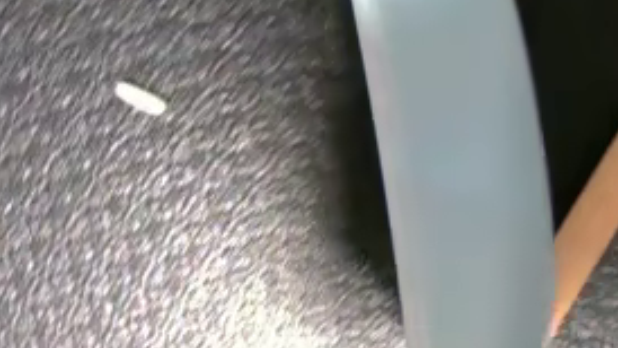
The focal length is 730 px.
I'd like to know how much farther the spot at pixel (73, 123) is than the spot at pixel (416, 150) from where the camera is. approximately 2.2cm
Range to the spot at pixel (190, 170)? approximately 11.4cm
How far back from the lens is the spot at pixel (389, 261)? approximately 11.2cm
